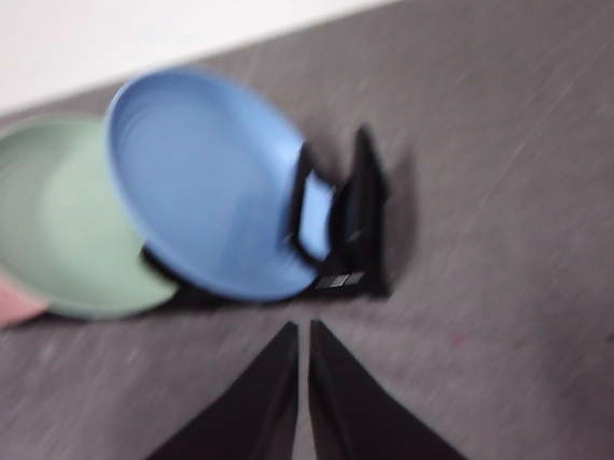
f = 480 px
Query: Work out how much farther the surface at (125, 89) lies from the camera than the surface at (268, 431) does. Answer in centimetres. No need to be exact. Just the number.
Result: 25
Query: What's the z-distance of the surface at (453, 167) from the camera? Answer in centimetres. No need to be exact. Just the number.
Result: 42
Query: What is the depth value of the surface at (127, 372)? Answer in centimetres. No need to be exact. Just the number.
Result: 40
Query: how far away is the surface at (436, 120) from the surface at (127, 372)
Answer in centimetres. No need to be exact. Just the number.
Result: 36
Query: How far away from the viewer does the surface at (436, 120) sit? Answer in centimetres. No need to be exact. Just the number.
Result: 47
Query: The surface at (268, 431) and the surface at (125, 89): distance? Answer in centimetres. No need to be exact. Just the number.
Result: 31
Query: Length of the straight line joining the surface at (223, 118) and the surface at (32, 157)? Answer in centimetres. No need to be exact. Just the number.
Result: 17
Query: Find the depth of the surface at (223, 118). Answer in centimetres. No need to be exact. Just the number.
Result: 41
